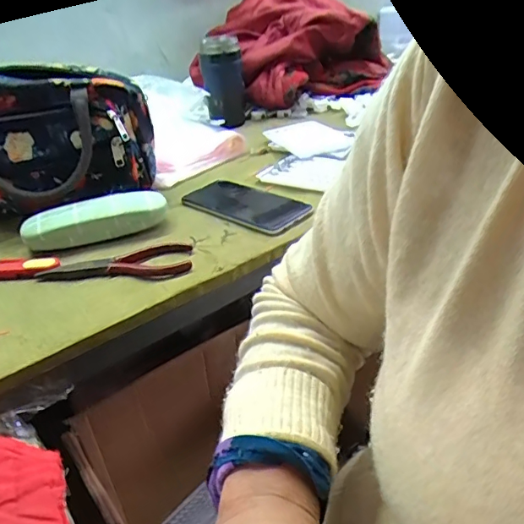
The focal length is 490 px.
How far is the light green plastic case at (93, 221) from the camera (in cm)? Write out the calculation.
Opposite edges: (20, 238), (168, 204)
Actual size ≈ 17.0 cm
Apparent size = √((168 - 20)² + (238 - 204)²) = 152 px
Distance from the camera = focal length × actual size / apparent size = 490 × 17.0 / 152 = 54.8 cm
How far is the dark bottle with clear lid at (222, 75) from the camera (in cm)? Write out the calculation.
Opposite edges: (219, 34), (229, 128)
Actual size ≈ 16.9 cm
Apparent size = √((229 - 219)² + (128 - 34)²) = 95 px
Distance from the camera = focal length × actual size / apparent size = 490 × 16.9 / 95 = 87.2 cm
